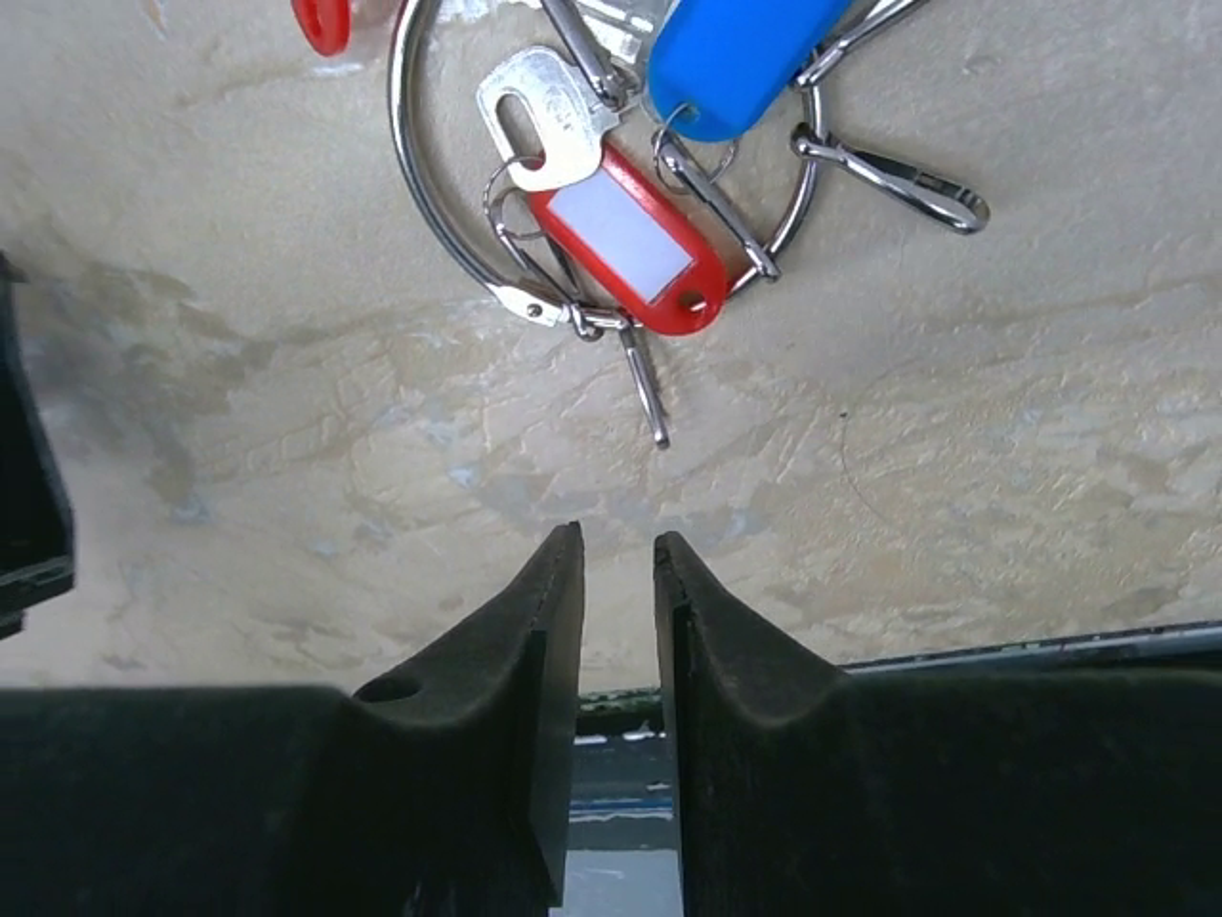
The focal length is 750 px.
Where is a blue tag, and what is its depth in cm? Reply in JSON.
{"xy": [728, 56], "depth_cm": 12.3}
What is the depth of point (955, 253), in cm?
15.0
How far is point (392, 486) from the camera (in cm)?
23.3
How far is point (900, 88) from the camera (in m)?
0.131
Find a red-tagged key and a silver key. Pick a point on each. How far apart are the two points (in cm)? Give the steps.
Red-tagged key: at (613, 220), depth ≈ 15.3 cm
Silver key: at (569, 119), depth ≈ 14.2 cm
Difference in the image plane ≈ 1.8 cm
Depth difference = 15.3 − 14.2 = 1.1 cm
Total distance = √(difference in the image plane² + depth difference²) = √(1.8² + 1.1²) = 2.1 cm
